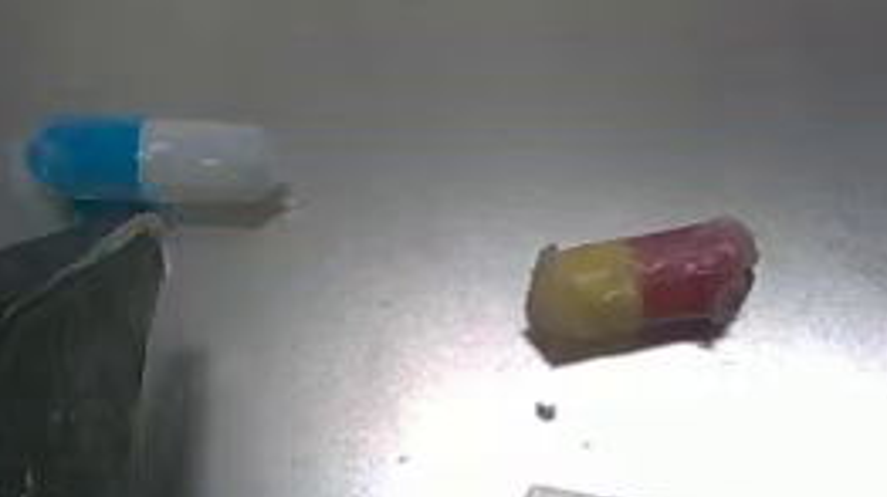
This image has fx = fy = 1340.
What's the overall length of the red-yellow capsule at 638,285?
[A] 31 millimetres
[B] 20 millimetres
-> B
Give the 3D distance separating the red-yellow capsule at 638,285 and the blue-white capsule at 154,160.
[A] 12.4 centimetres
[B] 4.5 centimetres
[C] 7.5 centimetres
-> B
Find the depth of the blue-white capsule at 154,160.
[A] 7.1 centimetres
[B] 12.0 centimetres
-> B
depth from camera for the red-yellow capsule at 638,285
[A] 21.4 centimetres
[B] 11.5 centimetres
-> B
